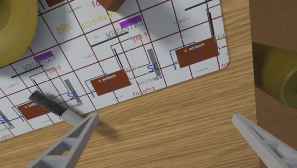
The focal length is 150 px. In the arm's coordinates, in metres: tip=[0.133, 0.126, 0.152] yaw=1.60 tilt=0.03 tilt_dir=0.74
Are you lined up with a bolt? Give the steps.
Bolt: pixel (55, 108)
Where the gripper would land: (155, 60)
Error right in the picture ≈ -0.168 m
Error up in the picture ≈ -0.075 m
Picture right, in the arm's axes = (cos(yaw), sin(yaw)) = (cos(1.60), sin(1.60)) = (-0.029, 1.000)
Picture up, in the arm's axes = (-sin(yaw), cos(yaw)) = (-1.000, -0.029)
Move = error right × picture right + error up × picture up = -0.168 × (-0.029, 1.000) + (-0.075) × (-1.000, -0.029) = (0.080, -0.166) m
New position = tip + move = (0.133, 0.126) + (0.080, -0.166) = (0.213, -0.040) m
Distance to move = √(0.080² + (-0.166)²) = 0.184 m
Lined up (within 0.02 m)? 0.184 ≥ 0.02, so no
